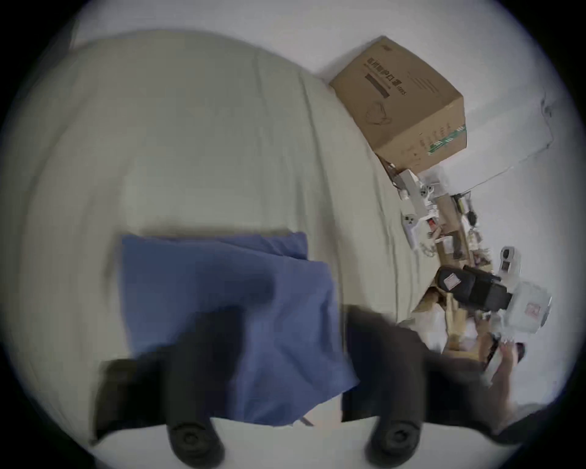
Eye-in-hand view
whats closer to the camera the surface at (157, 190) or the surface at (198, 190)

The surface at (157, 190).

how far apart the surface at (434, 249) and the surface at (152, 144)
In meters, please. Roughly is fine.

About 1.19 metres.

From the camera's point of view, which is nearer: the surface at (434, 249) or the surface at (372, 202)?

The surface at (372, 202).

